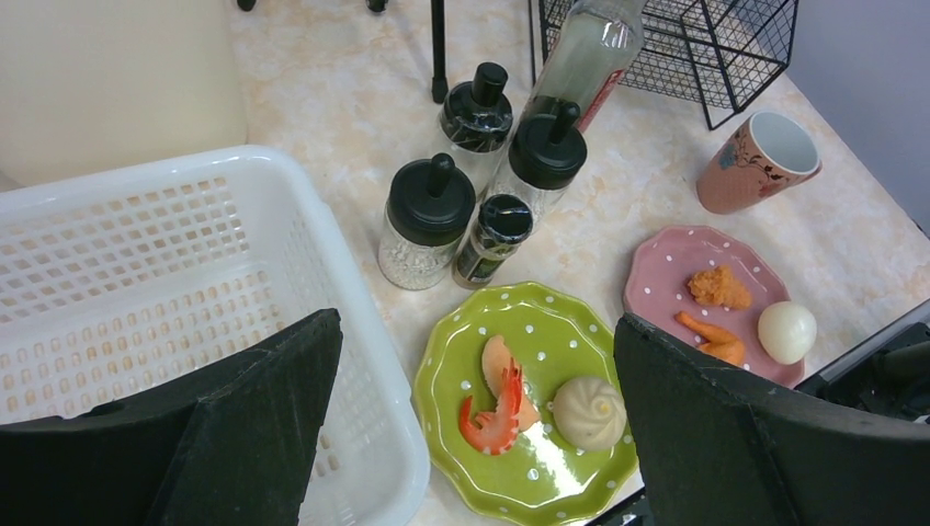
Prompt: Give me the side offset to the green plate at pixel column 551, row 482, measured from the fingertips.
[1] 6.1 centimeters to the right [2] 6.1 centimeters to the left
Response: [1] 6.1 centimeters to the right

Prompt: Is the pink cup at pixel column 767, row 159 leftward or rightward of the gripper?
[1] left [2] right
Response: [2] right

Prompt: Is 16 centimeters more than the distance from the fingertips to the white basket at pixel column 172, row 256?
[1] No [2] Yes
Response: [1] No

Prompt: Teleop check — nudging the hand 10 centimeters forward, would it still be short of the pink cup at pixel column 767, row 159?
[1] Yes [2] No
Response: [1] Yes

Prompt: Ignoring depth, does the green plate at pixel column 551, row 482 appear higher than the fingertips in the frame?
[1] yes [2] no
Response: [2] no

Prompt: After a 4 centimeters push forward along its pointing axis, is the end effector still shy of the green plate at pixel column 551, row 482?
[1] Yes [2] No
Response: [2] No

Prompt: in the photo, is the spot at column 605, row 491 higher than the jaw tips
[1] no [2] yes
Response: [1] no

